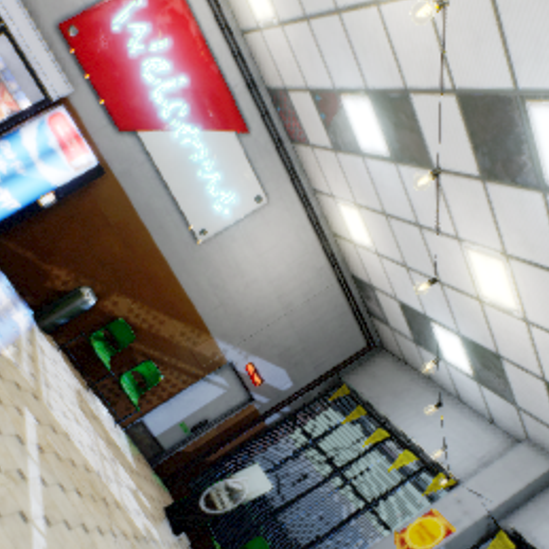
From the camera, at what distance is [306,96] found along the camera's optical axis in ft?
32.8

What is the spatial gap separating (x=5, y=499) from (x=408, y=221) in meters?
6.13

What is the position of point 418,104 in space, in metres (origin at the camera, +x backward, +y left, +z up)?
(-7.27, -1.50, 1.68)

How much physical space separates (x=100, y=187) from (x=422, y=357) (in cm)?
590

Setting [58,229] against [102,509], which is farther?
[58,229]

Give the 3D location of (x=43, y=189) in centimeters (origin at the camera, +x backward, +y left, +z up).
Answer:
(-978, 317, 108)

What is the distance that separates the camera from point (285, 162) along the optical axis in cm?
1172

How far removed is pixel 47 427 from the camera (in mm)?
7098

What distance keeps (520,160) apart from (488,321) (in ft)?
9.19

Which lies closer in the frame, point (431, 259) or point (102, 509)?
point (102, 509)

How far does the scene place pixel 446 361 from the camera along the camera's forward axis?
34.5 feet

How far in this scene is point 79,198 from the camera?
10786 mm

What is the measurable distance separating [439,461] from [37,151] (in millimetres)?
7234

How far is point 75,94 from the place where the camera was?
10.5 m

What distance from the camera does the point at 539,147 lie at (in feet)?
19.0

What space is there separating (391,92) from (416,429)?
5.58 metres

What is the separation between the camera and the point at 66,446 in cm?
733

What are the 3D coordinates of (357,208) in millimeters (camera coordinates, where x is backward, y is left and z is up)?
(-10514, -1278, 918)

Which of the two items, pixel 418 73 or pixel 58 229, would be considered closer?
pixel 418 73

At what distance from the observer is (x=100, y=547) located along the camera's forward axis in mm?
6019

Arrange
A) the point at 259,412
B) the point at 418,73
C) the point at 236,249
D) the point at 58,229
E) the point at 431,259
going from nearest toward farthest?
the point at 418,73 < the point at 431,259 < the point at 58,229 < the point at 236,249 < the point at 259,412

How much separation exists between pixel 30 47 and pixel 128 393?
523 cm

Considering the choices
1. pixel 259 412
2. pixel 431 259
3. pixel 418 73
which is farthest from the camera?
pixel 259 412
